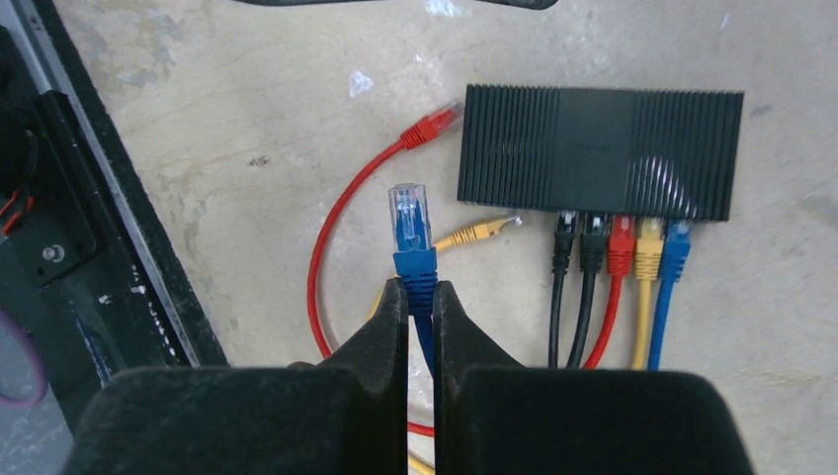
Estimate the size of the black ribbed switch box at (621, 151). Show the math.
Real span ≈ 13.7 cm
Edge pixels: (462, 145), (734, 156)
Span in pixels = √((734 - 462)² + (156 - 145)²) = 272 px
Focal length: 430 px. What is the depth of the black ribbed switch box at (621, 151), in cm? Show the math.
Depth = focal length × real span / span in pixels = 430 × 13.7 / 272 = 21.7 cm
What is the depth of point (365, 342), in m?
0.09
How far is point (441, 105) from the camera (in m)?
0.27
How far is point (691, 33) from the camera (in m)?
0.24
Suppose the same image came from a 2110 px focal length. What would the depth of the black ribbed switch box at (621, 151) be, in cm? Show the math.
Depth = focal length × real span / span in pixels = 2110 × 13.7 / 272 = 106.3 cm
